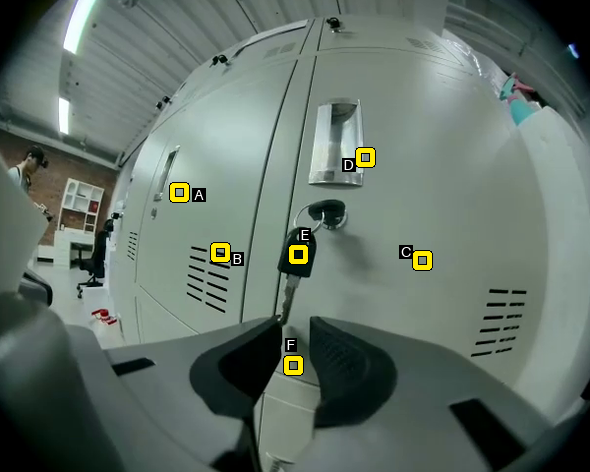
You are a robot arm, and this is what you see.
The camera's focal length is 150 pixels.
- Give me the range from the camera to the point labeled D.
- 13.1cm
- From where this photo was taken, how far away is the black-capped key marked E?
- 10.8cm
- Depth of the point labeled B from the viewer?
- 16.3cm
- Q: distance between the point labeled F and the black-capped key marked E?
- 11.8cm
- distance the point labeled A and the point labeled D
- 27.6cm
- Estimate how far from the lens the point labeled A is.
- 20.9cm
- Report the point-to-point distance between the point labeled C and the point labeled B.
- 20.5cm
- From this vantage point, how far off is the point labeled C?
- 10.4cm
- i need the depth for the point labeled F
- 12.1cm
